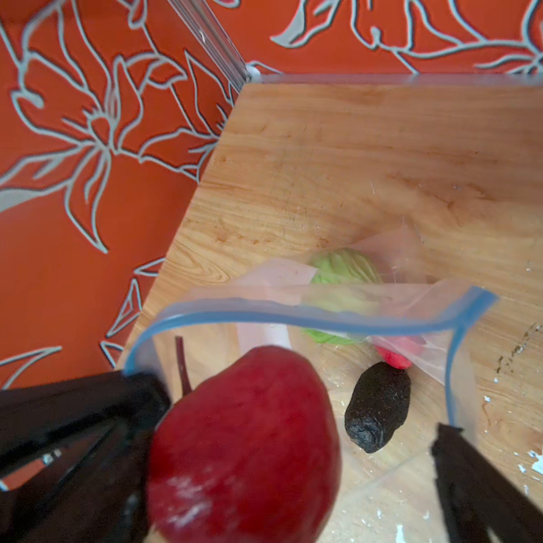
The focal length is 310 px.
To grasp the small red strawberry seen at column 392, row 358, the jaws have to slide right.
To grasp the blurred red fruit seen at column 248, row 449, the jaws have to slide left.
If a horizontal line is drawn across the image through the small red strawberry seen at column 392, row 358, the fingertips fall below it.
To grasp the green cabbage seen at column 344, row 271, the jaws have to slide right.
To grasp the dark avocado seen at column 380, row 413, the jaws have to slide right.
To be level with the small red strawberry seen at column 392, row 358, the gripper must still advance 0.172m.
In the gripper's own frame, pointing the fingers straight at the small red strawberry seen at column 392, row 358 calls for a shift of 0.097m to the right and 0.127m down.
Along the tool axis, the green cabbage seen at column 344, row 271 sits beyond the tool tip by 0.200m.
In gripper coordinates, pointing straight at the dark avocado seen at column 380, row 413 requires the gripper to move down.
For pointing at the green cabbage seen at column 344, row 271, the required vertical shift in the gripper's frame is down.
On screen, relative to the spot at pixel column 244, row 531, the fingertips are higher.
